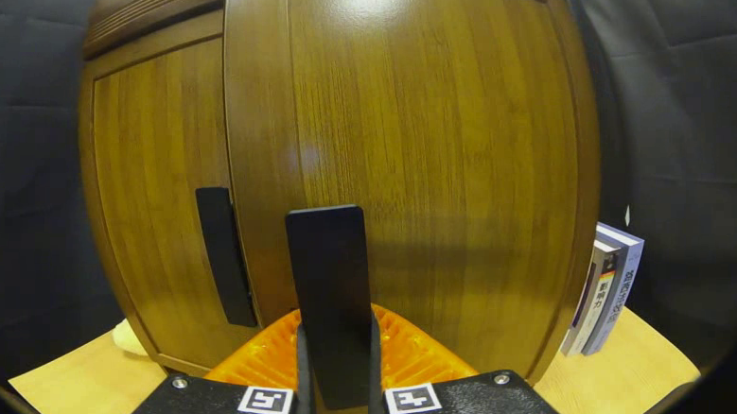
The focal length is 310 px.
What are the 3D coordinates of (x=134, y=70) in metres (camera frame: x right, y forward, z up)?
(-0.240, 0.213, 0.153)

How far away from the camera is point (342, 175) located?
154mm

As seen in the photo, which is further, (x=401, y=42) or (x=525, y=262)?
(x=525, y=262)

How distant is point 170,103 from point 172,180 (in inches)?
3.25

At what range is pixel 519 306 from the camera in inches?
8.92

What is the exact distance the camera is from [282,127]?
5.47 inches

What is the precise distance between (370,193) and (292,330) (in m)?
0.087

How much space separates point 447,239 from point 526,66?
0.489 ft

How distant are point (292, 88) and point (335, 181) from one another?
0.058m

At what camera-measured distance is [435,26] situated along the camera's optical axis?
151 mm

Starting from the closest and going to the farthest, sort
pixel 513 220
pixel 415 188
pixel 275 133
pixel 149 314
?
pixel 275 133, pixel 415 188, pixel 513 220, pixel 149 314

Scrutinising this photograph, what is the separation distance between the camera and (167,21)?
20.0cm

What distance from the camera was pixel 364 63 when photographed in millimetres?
145

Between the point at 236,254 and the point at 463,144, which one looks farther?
the point at 236,254

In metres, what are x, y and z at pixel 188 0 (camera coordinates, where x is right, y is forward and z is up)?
(-0.173, 0.191, 0.226)

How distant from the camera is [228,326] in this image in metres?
0.276

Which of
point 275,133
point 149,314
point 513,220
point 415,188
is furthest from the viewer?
point 149,314

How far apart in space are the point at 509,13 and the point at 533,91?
0.068 meters

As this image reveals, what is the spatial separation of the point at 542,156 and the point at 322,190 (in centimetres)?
16.2

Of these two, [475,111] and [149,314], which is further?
[149,314]

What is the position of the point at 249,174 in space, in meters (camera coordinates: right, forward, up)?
(-0.058, 0.140, 0.017)

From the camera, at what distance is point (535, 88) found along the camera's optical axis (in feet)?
0.596

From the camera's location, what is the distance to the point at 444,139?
0.558 ft
